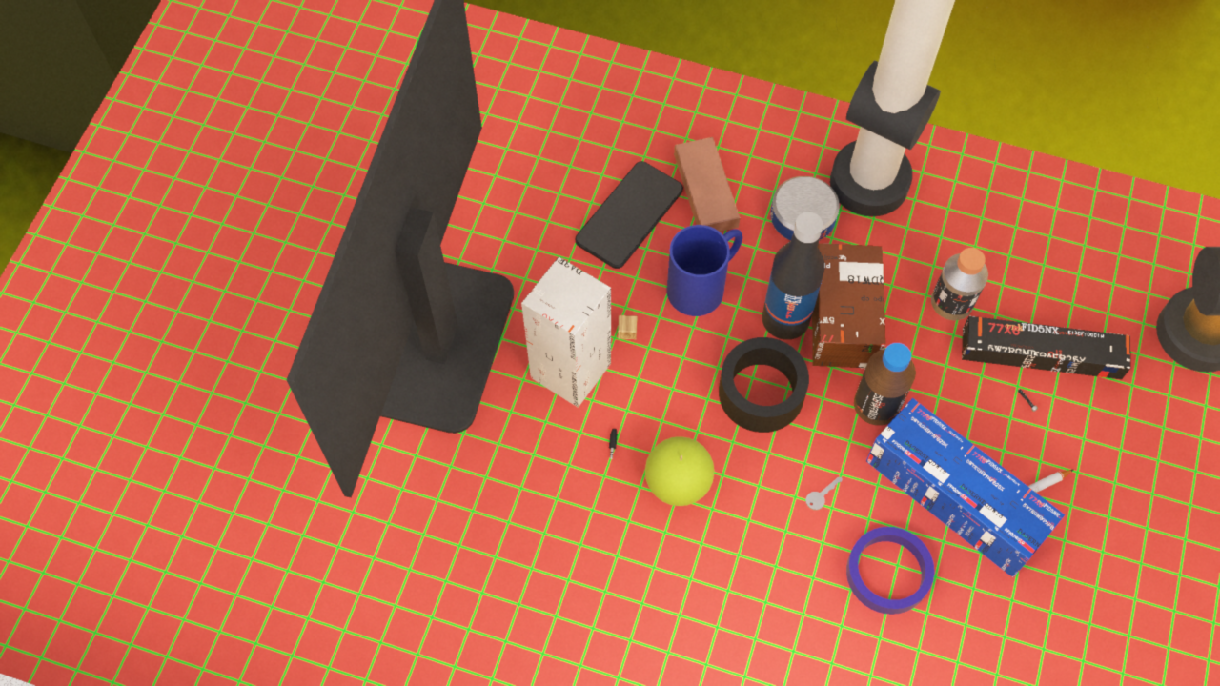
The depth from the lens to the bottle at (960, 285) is 170 cm.
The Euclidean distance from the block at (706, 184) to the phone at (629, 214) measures 11 cm.
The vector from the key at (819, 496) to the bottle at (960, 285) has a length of 31 cm.
